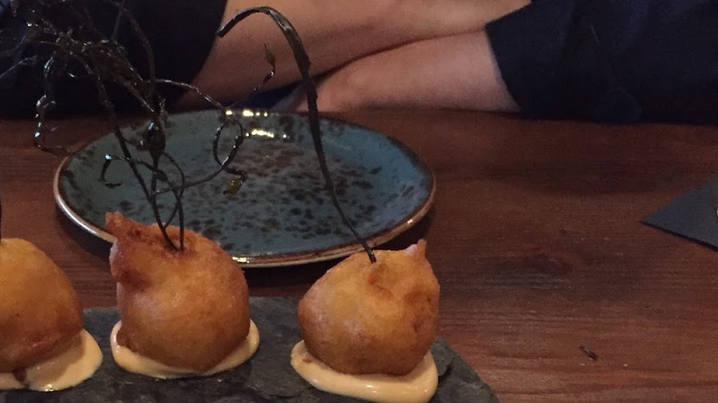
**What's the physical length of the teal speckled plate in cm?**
18.4 cm

